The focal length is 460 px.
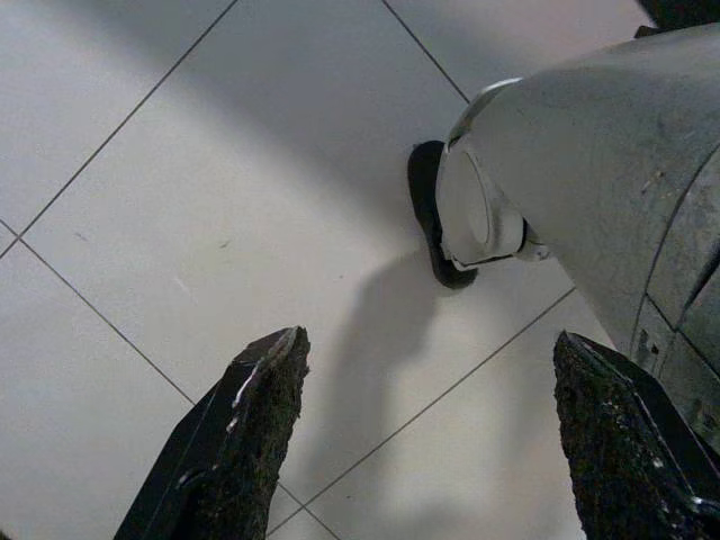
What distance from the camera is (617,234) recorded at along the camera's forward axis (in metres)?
0.121

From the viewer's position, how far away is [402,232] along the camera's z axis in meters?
0.593

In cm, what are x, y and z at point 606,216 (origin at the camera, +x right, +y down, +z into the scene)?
(6.5, -1.4, 12.4)

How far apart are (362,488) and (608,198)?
2.081 feet

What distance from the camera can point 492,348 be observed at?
61.4 centimetres

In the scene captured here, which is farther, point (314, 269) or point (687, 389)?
point (314, 269)

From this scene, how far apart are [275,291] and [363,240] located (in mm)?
136

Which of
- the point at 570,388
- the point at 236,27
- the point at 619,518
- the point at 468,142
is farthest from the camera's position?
the point at 236,27

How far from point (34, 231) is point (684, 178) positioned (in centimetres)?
72.7

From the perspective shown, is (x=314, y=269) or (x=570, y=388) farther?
(x=314, y=269)

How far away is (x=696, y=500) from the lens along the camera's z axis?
65 mm

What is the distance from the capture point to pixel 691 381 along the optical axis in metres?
0.101

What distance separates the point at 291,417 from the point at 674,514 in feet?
0.244

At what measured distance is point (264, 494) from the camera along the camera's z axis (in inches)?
3.52

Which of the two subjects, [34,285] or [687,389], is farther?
[34,285]

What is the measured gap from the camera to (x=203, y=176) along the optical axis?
0.589 m

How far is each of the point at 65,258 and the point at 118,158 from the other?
0.158 meters

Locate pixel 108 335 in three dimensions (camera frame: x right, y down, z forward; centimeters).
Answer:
(-35.8, 9.3, 62.2)

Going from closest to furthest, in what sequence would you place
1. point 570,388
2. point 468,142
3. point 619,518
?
point 619,518 → point 570,388 → point 468,142

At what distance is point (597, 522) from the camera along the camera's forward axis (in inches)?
3.33

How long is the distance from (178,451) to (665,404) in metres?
0.083

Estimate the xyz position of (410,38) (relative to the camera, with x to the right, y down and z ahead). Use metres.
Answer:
(0.049, -0.278, 0.553)

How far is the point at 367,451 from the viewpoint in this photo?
0.649 metres
